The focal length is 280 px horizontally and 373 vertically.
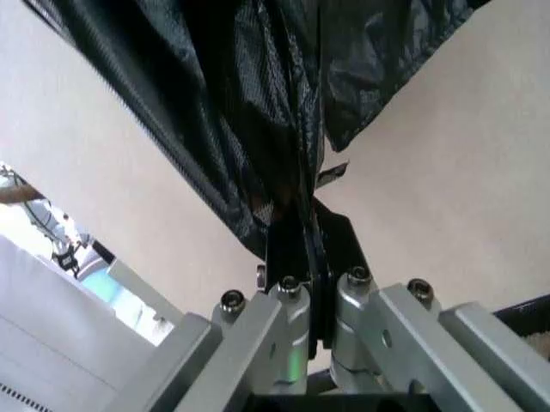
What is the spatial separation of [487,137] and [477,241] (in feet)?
0.391

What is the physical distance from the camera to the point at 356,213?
1.268 ft

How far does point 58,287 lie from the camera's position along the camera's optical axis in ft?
3.092

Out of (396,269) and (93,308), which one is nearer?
(396,269)

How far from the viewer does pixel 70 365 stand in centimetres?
89.1

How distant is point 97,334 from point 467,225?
1112mm

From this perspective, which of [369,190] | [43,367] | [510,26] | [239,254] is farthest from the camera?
[43,367]

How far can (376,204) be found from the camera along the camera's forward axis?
371 millimetres

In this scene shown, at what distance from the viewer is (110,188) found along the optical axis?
1.623ft

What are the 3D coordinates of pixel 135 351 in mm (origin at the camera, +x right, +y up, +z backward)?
(-510, -404, -1029)

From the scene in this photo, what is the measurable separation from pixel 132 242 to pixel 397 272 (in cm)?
48.9

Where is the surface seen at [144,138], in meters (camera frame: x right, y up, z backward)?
(-0.191, 0.077, -0.416)

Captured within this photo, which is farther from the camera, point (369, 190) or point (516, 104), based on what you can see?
point (369, 190)

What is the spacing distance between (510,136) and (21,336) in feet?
3.957

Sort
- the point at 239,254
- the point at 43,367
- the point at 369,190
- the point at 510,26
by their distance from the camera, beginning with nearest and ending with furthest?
1. the point at 510,26
2. the point at 369,190
3. the point at 239,254
4. the point at 43,367

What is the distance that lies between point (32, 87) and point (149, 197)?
0.204 m

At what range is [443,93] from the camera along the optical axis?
28.4 centimetres

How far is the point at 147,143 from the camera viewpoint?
420mm

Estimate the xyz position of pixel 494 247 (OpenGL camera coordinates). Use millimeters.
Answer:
(292, -40, -360)

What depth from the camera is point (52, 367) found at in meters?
0.861

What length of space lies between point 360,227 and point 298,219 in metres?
0.297

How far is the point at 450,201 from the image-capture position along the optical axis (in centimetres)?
34.2

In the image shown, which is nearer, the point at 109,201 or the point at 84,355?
the point at 109,201
